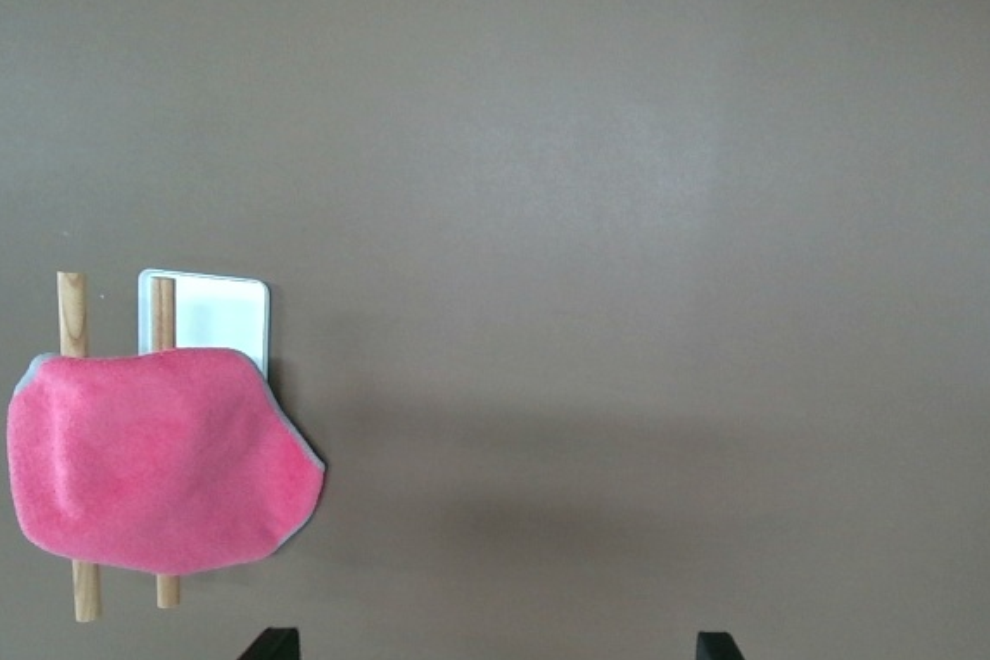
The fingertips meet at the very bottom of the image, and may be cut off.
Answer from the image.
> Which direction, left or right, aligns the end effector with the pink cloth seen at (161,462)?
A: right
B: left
B: left
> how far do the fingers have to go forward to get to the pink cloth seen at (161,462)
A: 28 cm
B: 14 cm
A: 28 cm
